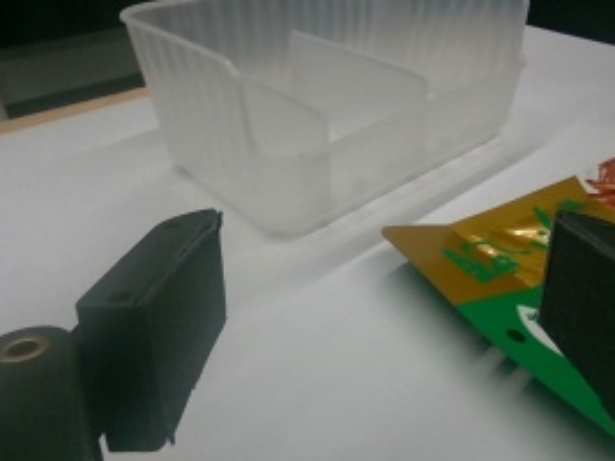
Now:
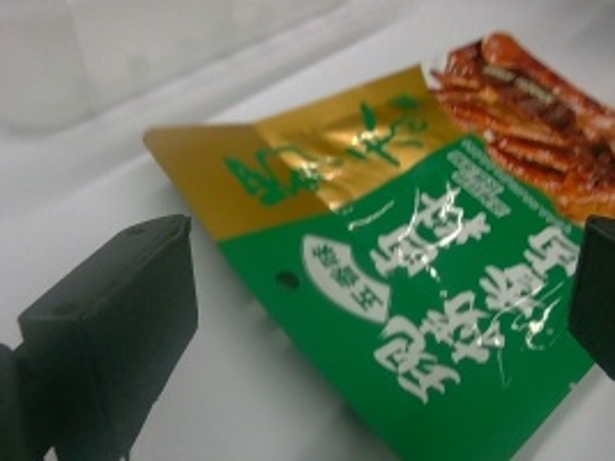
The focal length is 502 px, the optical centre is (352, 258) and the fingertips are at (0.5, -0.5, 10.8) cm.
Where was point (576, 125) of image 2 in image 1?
out of view
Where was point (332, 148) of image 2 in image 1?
[518, 241]
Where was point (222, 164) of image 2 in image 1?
[440, 252]
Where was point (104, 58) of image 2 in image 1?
[341, 182]
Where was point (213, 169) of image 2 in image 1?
[435, 255]
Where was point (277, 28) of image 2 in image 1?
[450, 156]
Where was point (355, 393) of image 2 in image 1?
[593, 412]
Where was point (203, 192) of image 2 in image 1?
[436, 270]
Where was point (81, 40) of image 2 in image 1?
[332, 168]
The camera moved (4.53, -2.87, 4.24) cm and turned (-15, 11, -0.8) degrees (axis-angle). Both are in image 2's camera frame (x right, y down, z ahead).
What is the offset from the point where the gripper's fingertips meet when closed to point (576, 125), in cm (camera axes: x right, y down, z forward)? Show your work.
Same point in image 1: out of view, so can't triangulate
Depth: about 25.2 cm
Right of the camera = (x - centre x) * depth / focal length = (576 - 352) * 25.2 / 502 = 11.2 cm
Down from the camera = (y - centre y) * depth / focal length = (125 - 258) * 25.2 / 502 = -6.7 cm
Offset = (right, down, depth) - fingertips = (11.2, -6.7, 25.2) - (0.5, -0.5, 10.8) = (10.7, -6.2, 14.4) cm
Between the fingers? no
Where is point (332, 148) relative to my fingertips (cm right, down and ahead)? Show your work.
Same point in image 1: (518, 241)
Lens distortion: small
Without the rotation = (518, 241) rotated by (15, -11, 0.8) degrees = (422, 110)
Disparity in x = 422 - 332 = 90 px
Pixels from centre = 422 - 352 = 70 px
Depth = (focal length * move right - pixels from centre * move ahead) / disparity = (502 * 4.53 - 70 * 4.24) / 90 = (2274.06 - 296.8) / 90 = 1977.26 / 90 = 22.0 cm
Right of the camera = (x - centre x) * depth / focal length = (332 - 352) * 22.0 / 502 = -0.9 cm
Down from the camera = (y - centre y) * depth / focal length = (148 - 258) * 22.0 / 502 = -4.8 cm
Offset = (right, down, depth) - fingertips = (-0.9, -4.8, 22.0) - (0.5, -0.5, 10.8) = (-1.4, -4.3, 11.2) cm
Between the fingers? no
